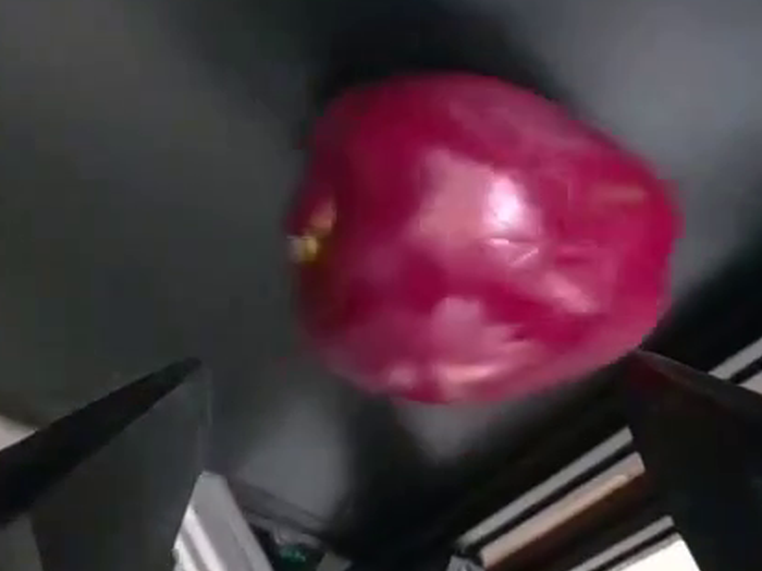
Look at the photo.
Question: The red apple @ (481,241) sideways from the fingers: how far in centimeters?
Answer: right by 1

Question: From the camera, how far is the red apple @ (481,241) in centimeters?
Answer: 11

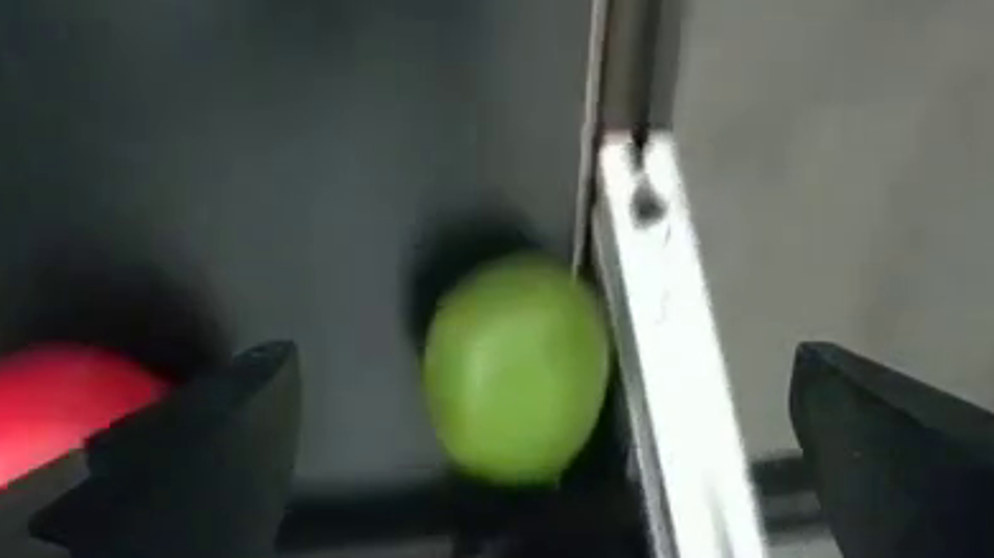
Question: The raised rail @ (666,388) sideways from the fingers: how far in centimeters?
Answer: right by 3

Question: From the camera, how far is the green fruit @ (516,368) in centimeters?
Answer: 19

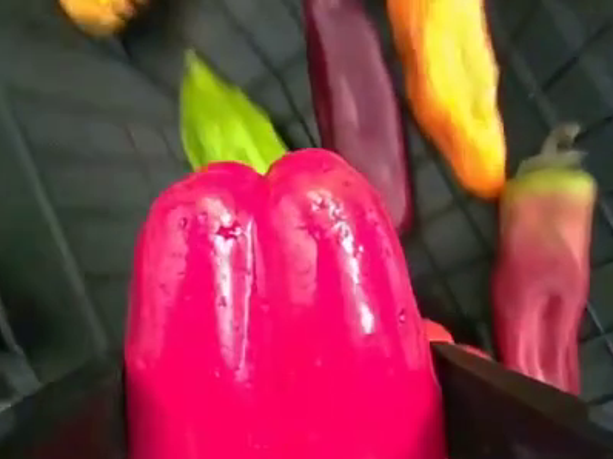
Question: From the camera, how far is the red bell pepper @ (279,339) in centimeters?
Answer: 9

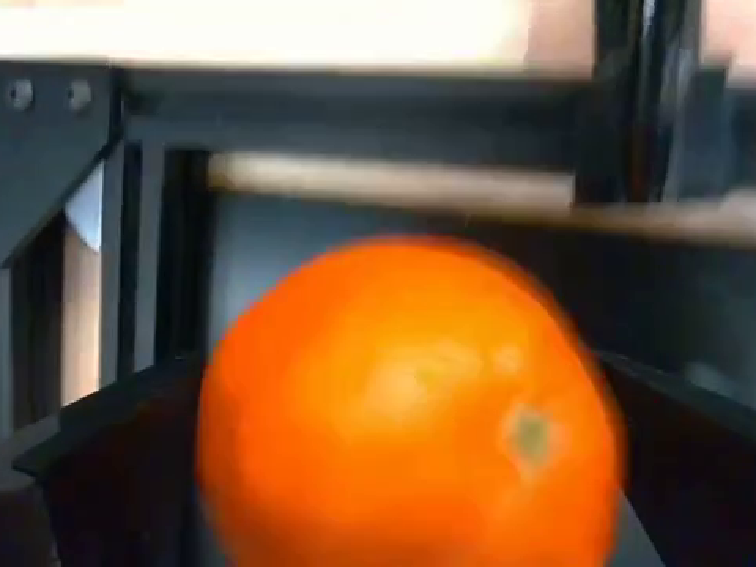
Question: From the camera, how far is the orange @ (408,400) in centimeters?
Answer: 8

